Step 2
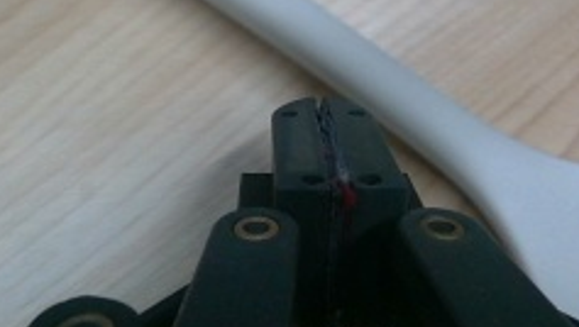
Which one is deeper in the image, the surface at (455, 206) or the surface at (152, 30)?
the surface at (152, 30)

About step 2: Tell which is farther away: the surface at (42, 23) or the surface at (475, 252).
I'd go with the surface at (42, 23).

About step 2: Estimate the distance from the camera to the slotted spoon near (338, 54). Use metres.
I'd estimate 0.114 m.

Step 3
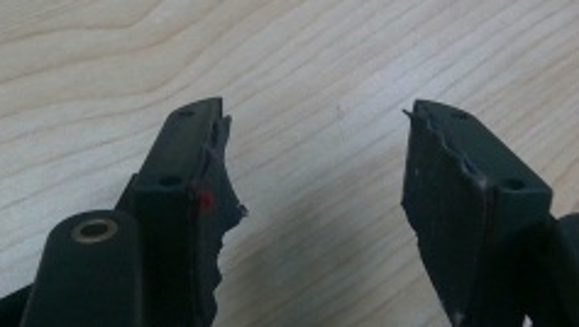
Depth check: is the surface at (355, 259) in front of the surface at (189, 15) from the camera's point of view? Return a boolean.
True

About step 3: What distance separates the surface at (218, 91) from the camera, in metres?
0.146 m or so.

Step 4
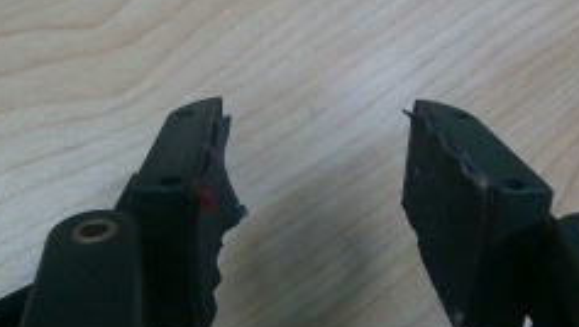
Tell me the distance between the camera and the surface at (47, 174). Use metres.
The depth is 0.129 m.

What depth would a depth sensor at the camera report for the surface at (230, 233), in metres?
Roughly 0.125 m from the viewpoint.

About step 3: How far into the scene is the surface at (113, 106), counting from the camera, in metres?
That's 0.143 m.

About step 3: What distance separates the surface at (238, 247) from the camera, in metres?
About 0.127 m.

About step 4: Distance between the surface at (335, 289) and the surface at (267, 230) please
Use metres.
About 0.020 m.

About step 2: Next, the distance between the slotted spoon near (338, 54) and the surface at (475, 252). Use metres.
Around 0.058 m, point to point.

